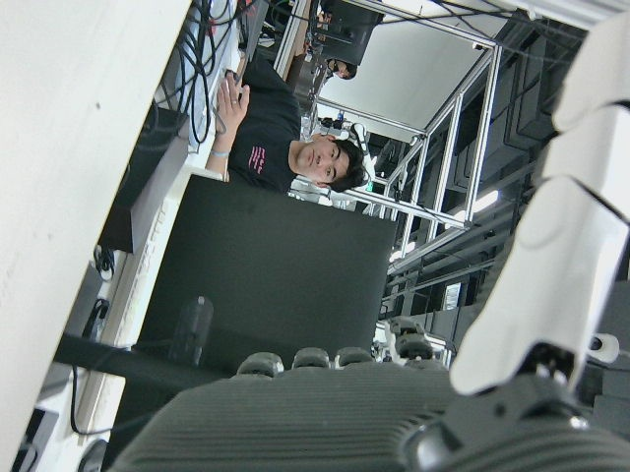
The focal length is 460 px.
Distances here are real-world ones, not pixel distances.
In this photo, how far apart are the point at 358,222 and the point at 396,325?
1.582 ft

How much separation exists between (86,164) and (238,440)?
1.230ft

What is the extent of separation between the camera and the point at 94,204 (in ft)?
1.406

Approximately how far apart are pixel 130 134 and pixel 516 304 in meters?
0.462

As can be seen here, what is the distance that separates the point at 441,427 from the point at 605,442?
0.024m

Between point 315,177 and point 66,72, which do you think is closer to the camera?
point 66,72

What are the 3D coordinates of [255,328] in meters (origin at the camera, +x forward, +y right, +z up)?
(0.622, -0.083, -0.122)

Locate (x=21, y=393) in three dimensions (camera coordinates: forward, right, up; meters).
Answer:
(0.383, -0.249, -0.131)

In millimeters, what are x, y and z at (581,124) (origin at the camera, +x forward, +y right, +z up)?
(82, 48, 21)

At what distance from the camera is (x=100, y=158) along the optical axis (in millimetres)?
415

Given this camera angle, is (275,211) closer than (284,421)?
No

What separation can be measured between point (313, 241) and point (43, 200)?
370 mm

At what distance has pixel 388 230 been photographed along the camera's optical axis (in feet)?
2.159

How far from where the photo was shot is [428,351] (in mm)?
161

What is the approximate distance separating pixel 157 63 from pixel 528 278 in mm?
494

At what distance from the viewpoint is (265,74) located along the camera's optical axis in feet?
5.210

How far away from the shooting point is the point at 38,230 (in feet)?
1.135

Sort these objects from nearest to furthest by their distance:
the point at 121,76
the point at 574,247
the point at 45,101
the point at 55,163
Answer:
the point at 574,247
the point at 45,101
the point at 55,163
the point at 121,76

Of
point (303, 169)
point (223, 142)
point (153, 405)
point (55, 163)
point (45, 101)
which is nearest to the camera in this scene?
point (45, 101)

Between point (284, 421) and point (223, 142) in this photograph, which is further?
point (223, 142)

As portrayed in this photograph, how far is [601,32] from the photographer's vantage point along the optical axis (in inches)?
3.41

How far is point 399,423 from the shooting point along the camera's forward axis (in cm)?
8.3

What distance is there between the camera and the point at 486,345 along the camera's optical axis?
0.263 feet
